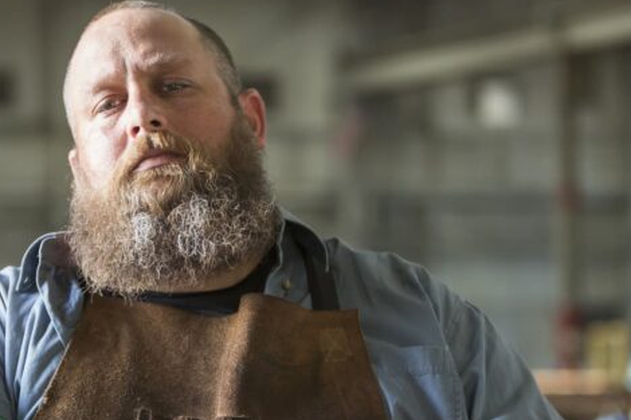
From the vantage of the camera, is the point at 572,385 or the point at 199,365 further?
the point at 572,385

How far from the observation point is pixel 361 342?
2.06m

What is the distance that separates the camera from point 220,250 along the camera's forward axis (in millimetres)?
2092

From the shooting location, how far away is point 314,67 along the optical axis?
21.8 metres

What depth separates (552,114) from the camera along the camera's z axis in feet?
74.9

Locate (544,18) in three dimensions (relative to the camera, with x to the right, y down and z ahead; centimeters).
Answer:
(226, -190, 1726)

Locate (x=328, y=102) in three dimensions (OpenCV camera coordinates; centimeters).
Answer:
(16, -134, 2171)

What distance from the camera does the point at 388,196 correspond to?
21.8m

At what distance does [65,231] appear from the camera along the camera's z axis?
221cm

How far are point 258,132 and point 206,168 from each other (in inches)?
7.8

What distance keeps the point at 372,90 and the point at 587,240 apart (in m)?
3.87

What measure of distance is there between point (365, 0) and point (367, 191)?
2384mm

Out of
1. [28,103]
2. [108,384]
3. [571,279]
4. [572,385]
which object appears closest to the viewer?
[108,384]

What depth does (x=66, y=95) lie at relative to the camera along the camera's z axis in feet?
7.21

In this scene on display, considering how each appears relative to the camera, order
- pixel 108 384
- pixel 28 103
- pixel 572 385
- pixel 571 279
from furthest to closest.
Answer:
1. pixel 28 103
2. pixel 571 279
3. pixel 572 385
4. pixel 108 384

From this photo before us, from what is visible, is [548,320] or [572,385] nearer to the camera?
[572,385]

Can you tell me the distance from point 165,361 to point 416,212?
20.0m

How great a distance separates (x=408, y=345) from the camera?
208 centimetres

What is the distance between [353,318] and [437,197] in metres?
20.1

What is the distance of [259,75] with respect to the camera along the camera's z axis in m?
21.8

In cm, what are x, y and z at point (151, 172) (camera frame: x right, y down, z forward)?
(-20, -5, 210)

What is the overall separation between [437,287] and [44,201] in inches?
763

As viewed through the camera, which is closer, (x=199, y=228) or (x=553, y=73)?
(x=199, y=228)
